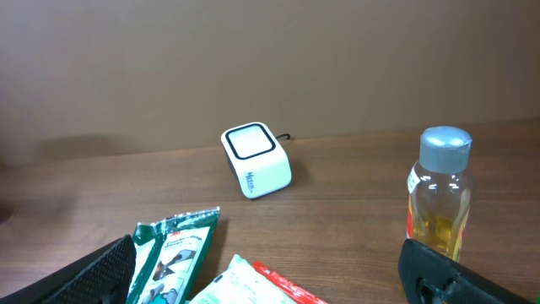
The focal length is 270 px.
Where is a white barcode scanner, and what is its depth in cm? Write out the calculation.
Pixel: (254, 149)
Endpoints: (231, 167), (283, 148)
Apparent size = √((283 − 231)² + (167 − 148)²) = 55 px
Actual size ≈ 9.0 cm
Distance from the camera = focal length × actual size ÷ apparent size = 270 × 9.0 ÷ 55 = 44.2 cm
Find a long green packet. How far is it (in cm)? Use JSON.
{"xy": [171, 241], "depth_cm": 35.8}
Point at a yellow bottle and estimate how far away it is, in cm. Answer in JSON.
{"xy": [440, 181], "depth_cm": 20.2}
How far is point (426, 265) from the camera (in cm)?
7.9
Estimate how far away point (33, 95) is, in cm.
71.9
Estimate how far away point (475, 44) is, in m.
0.489
